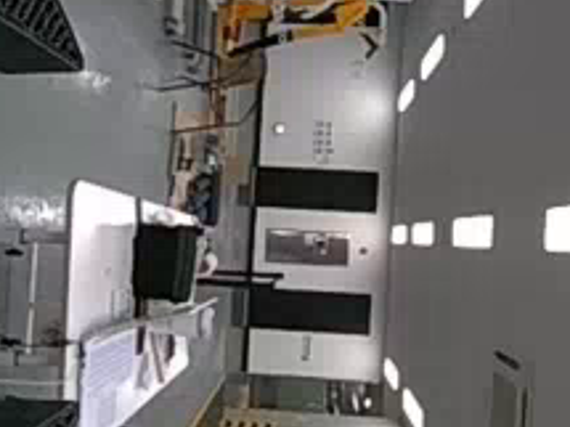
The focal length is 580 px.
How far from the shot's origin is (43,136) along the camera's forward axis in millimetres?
2648

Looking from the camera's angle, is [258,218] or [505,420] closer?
[505,420]

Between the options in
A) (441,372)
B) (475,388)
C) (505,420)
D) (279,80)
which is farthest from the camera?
(279,80)

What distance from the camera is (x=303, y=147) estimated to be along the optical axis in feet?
28.286

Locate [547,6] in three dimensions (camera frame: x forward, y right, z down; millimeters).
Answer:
(3794, 1732, -1365)

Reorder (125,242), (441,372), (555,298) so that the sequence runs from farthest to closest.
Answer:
1. (441,372)
2. (555,298)
3. (125,242)

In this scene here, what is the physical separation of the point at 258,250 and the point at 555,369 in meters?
5.680

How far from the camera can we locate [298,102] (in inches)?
339.31

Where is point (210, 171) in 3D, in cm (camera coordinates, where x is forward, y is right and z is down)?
(586.5, -74.9, -42.8)

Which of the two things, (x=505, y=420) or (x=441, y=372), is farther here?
(x=441, y=372)

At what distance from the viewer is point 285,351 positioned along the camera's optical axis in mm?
8602

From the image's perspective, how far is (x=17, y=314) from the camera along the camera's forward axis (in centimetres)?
223.3

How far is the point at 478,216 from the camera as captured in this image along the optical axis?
4.943 meters

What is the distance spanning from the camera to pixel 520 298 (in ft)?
12.861

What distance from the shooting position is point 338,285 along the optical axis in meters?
8.613

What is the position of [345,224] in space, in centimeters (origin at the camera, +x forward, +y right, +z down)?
(862.9, 92.0, 16.4)

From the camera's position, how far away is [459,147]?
221.74 inches

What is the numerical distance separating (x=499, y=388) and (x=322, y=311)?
4.564 metres

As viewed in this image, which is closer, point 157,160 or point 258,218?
point 157,160

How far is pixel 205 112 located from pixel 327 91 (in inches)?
129.02

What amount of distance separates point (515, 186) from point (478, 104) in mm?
1282

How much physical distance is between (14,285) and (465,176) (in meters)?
4.201

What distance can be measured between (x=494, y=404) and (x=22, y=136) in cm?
370.6
